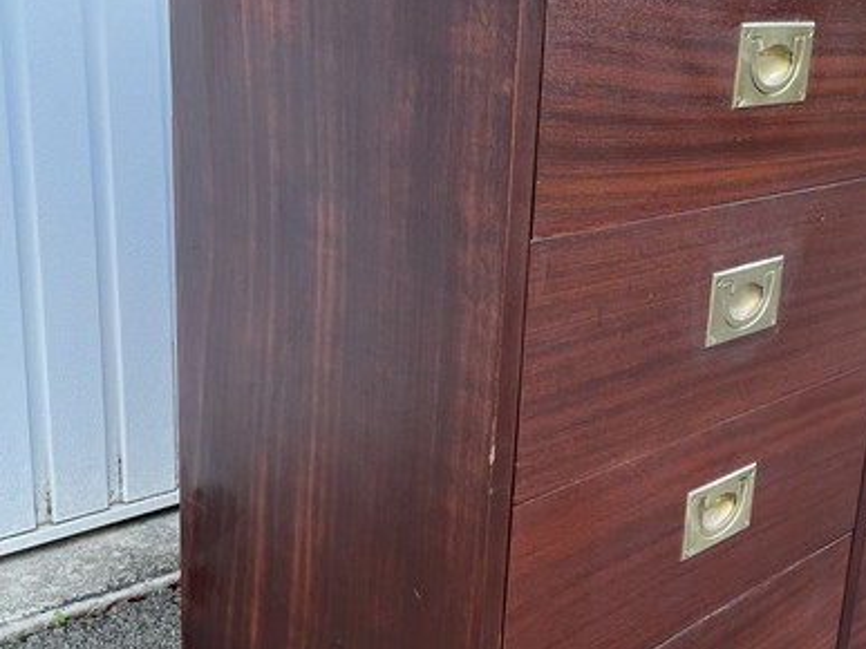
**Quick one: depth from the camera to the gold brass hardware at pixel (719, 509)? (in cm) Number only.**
138

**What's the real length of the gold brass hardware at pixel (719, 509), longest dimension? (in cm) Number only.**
9

